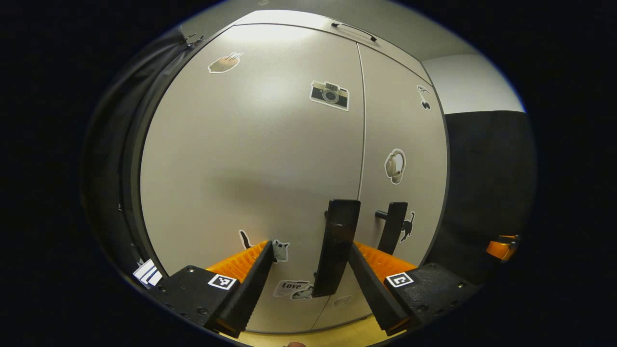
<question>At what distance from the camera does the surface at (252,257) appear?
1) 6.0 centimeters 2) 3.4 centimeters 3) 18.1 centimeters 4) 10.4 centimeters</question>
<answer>4) 10.4 centimeters</answer>
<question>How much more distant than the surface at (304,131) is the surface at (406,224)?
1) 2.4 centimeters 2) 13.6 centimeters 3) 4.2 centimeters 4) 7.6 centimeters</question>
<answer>3) 4.2 centimeters</answer>
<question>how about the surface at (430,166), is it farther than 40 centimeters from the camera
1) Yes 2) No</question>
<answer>2) No</answer>
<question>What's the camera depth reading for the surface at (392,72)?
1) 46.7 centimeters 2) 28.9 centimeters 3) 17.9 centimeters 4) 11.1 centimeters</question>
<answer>3) 17.9 centimeters</answer>
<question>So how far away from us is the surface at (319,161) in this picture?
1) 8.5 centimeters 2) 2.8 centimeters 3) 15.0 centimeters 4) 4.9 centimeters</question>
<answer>3) 15.0 centimeters</answer>
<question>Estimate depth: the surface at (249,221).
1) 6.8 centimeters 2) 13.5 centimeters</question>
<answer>2) 13.5 centimeters</answer>
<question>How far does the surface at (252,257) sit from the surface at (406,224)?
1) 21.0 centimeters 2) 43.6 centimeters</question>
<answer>1) 21.0 centimeters</answer>
